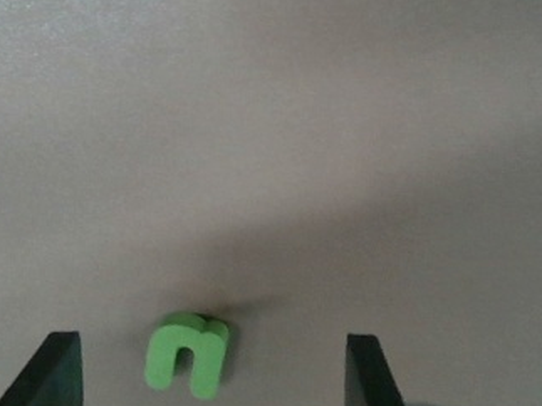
### What about the small green letter at (212,361), within 0.76 in of the jaw tips? Reply YES or NO.
NO.

